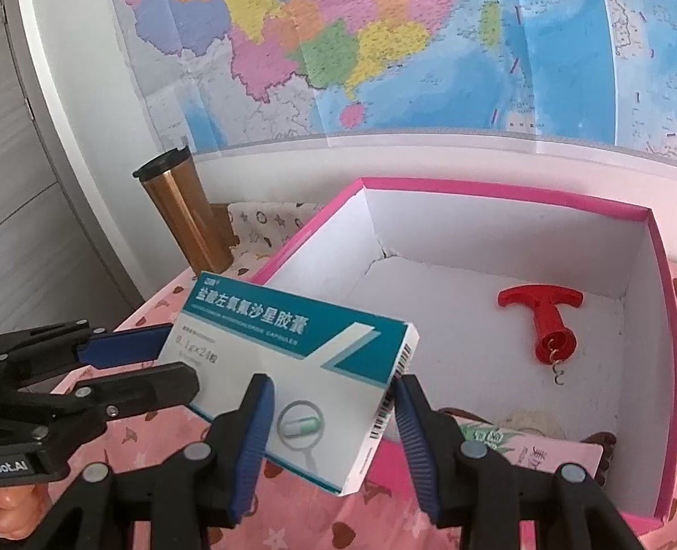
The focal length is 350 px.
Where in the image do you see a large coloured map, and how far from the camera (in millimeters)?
(431, 36), 255 millimeters

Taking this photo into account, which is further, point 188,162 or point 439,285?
point 188,162

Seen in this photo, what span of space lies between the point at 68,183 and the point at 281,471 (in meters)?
1.36

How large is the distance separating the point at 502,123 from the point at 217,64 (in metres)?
0.39

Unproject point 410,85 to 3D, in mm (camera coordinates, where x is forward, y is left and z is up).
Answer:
(301, -70, 185)

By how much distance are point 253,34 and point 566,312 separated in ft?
1.53

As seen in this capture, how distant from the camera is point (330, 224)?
0.33 metres

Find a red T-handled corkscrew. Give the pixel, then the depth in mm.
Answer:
(545, 321), 246 mm

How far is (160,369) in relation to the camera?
4.80 inches

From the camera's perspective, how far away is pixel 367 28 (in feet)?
0.92

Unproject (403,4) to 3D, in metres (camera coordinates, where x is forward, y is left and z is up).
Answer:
(0.247, -0.061, 0.249)

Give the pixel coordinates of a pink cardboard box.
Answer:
(667, 395)

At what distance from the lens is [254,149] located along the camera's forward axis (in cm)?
48.7

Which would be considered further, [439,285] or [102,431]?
[439,285]

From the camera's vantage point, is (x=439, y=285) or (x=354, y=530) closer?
(x=354, y=530)

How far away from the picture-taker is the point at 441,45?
25.7 centimetres

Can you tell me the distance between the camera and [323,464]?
0.10 metres

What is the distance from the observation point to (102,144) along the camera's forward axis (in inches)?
33.57

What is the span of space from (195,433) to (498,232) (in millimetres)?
337

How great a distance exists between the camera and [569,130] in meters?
0.23
